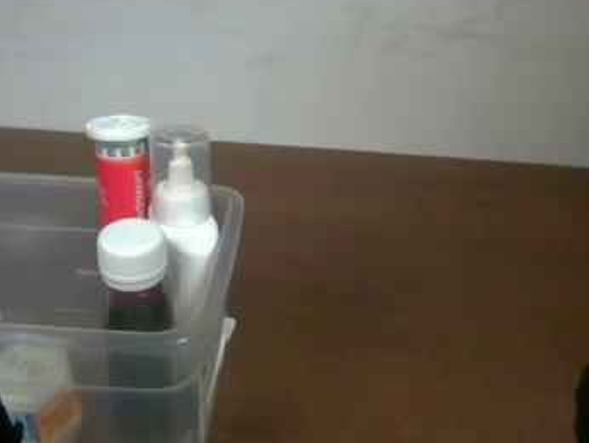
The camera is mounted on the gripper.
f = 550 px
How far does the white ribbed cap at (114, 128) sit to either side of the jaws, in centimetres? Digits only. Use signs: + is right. -8.2
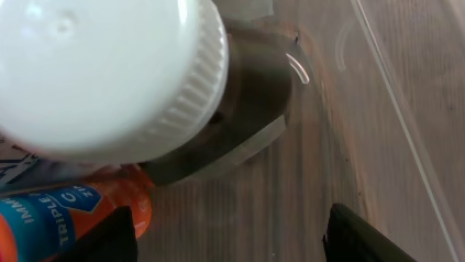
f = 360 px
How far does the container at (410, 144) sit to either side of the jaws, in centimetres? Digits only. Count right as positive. 7.1
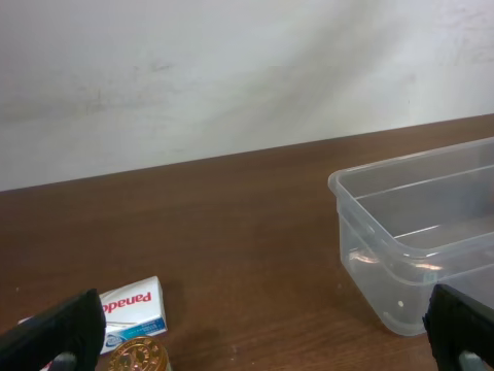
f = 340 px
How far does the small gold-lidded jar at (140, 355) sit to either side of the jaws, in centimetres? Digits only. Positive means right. -8.4
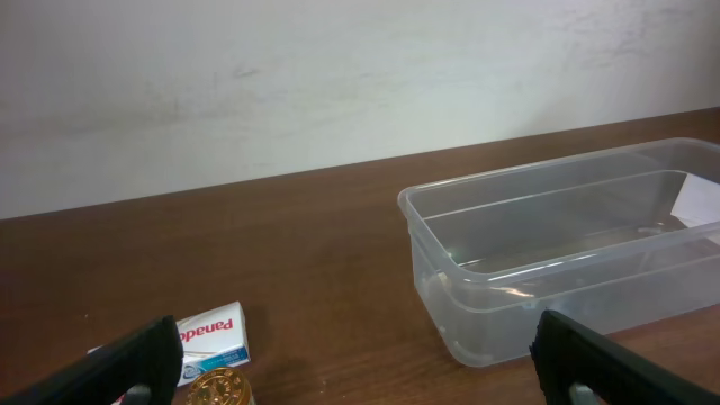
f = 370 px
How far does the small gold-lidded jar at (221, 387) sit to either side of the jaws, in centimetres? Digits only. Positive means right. -8.4
